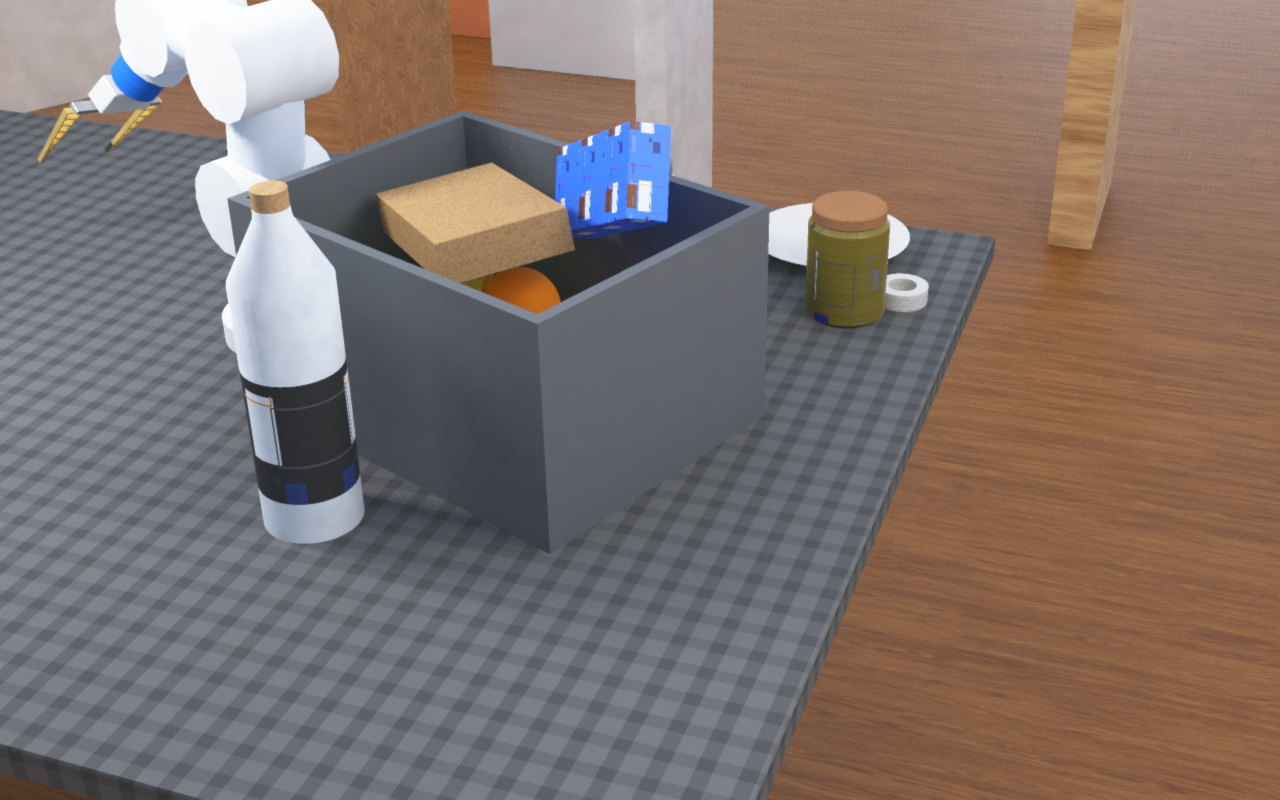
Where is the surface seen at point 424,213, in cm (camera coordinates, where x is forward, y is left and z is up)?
(149.6, 20.0, 17.3)

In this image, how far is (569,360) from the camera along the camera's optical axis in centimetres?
130.6

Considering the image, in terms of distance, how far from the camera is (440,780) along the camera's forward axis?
3.728 ft

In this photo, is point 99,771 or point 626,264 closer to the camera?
point 99,771

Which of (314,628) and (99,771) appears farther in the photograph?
(314,628)

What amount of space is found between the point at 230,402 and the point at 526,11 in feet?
9.685

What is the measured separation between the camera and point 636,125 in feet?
4.557

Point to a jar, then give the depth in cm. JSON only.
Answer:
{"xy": [847, 259], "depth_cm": 167.3}

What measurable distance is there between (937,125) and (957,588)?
1.933 metres

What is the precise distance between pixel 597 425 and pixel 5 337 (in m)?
0.750

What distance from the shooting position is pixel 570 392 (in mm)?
1321

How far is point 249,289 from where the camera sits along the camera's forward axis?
4.192 feet

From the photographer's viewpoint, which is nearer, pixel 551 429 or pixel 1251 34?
pixel 551 429

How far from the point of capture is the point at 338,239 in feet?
4.615

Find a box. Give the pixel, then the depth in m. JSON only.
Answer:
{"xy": [474, 223], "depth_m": 1.436}

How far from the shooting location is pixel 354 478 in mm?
1395

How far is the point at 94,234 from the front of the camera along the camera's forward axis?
6.454 ft

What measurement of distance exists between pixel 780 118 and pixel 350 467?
287.1 centimetres

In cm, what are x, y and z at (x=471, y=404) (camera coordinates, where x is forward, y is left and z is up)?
(136.2, 14.2, -0.4)
